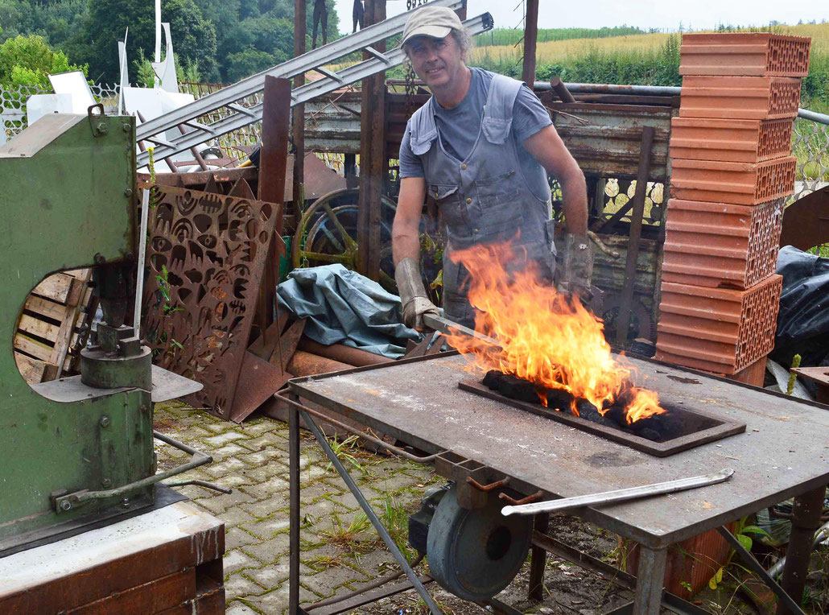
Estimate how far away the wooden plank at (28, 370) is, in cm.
552.3
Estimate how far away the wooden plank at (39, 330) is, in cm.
565.6
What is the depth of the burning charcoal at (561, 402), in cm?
273.2
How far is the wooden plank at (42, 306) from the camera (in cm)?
564.5
